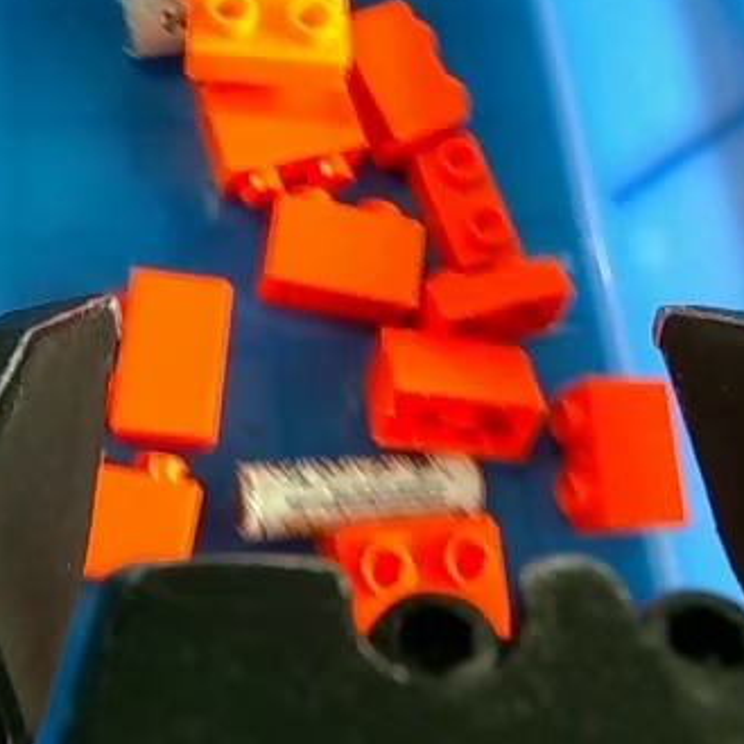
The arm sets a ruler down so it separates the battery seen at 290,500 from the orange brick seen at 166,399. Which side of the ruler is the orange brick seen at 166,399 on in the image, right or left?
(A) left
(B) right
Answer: A
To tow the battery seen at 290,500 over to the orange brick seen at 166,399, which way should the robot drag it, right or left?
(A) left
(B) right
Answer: A
